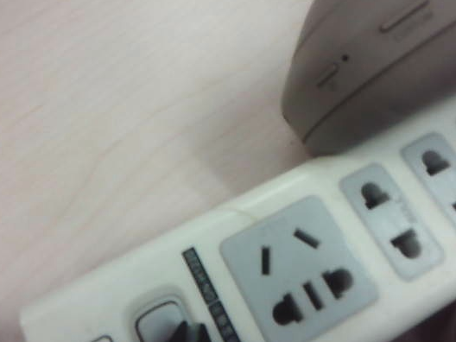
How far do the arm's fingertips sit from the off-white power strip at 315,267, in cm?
3.6
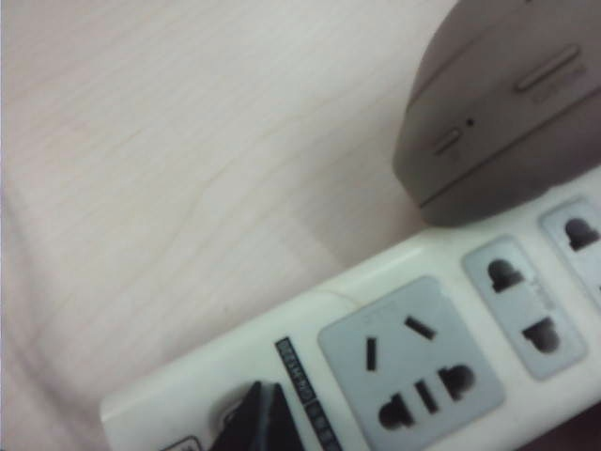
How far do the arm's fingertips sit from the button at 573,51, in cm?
8.7
